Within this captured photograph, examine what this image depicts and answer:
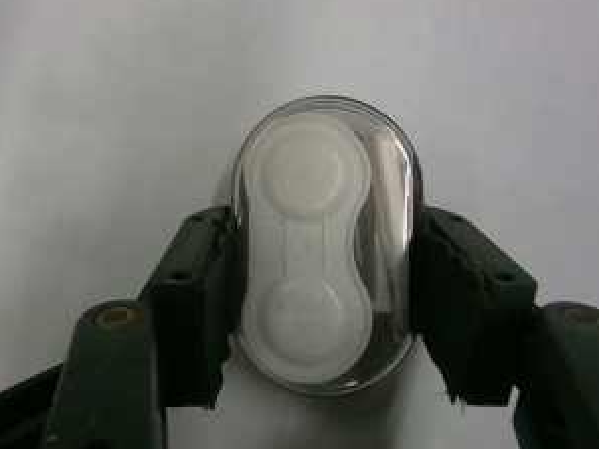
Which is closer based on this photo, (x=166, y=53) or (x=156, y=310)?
(x=156, y=310)

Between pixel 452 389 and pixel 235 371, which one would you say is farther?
pixel 235 371

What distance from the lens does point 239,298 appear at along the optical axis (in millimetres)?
85

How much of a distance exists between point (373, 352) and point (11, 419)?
0.197ft

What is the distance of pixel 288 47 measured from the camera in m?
0.116

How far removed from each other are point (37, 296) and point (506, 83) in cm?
13.3

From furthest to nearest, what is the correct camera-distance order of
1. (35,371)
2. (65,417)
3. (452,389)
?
(35,371) > (452,389) > (65,417)

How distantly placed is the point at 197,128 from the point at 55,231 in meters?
0.045

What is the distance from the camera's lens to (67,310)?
10.7 cm

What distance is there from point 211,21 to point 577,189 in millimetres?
105

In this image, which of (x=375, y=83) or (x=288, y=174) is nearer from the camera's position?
(x=288, y=174)

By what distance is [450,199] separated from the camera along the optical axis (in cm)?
11.4

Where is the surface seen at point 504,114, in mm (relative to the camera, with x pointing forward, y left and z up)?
(117, -53, 29)

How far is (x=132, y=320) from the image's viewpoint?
6.5cm

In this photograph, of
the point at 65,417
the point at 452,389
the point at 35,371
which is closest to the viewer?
the point at 65,417

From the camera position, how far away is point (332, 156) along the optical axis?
85 millimetres

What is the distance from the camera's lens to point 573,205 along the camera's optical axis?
11.5 centimetres

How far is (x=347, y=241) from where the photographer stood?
0.084m

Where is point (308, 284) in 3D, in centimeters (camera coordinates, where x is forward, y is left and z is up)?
(8.2, -0.2, -1.1)

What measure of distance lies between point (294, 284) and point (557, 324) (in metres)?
0.042

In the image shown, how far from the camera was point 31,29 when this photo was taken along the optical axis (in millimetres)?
114

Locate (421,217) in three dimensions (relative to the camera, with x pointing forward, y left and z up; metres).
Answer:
(0.090, -0.025, 0.001)
